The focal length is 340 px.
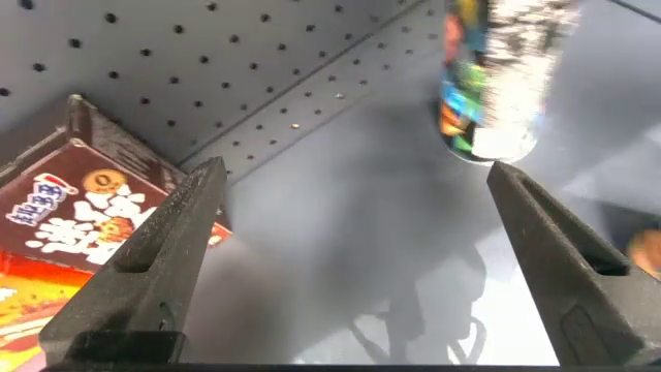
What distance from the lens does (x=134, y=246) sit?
0.268 ft

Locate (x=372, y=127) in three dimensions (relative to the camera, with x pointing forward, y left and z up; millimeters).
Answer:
(301, -36, 51)

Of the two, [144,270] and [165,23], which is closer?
[144,270]

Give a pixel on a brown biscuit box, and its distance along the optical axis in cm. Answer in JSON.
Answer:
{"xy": [72, 207], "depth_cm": 20.0}

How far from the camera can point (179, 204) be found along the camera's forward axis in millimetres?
96

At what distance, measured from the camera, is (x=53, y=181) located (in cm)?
18.4

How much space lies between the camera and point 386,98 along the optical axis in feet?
1.019

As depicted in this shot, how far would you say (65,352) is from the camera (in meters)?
0.062

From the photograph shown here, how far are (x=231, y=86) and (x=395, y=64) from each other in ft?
0.473

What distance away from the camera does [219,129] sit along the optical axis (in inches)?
10.66

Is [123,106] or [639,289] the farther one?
[123,106]

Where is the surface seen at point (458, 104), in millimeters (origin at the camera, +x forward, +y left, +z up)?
(215, -79, 51)

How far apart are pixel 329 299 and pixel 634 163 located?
0.730 ft

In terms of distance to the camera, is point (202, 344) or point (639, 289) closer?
point (639, 289)

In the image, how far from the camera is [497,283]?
21.7 cm

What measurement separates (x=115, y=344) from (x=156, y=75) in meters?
0.200

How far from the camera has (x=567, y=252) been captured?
0.080 metres

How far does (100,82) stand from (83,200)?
72 mm
